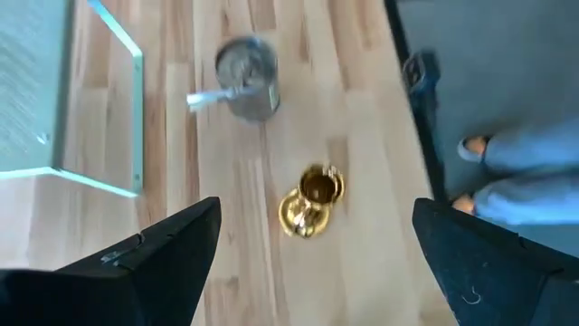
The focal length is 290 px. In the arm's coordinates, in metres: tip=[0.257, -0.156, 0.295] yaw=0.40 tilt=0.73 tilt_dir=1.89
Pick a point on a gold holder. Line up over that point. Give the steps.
Gold holder: pixel (322, 194)
Spot straight below the gripper: (283, 263)
Offset right in the picture ≈ 0.019 m
Offset up in the picture ≈ 0.038 m
Picture right, in the arm's axes = (cos(yaw), sin(yaw)) = (cos(0.40), sin(0.40)) = (0.921, 0.389)
Picture up, in the arm's axes = (-sin(yaw), cos(yaw)) = (-0.389, 0.921)
Move = offset right · picture right + offset up · picture up = 0.019 · (0.921, 0.389) + 0.038 · (-0.389, 0.921) = (0.003, 0.042) m
Target = tip + move = (0.257, -0.156) + (0.003, 0.042) = (0.260, -0.114) m
Length of the move = √(0.003² + 0.042²) = 0.042 m
Lined up to begin with (within 0.02 m)? 0.042 ≥ 0.02, so no
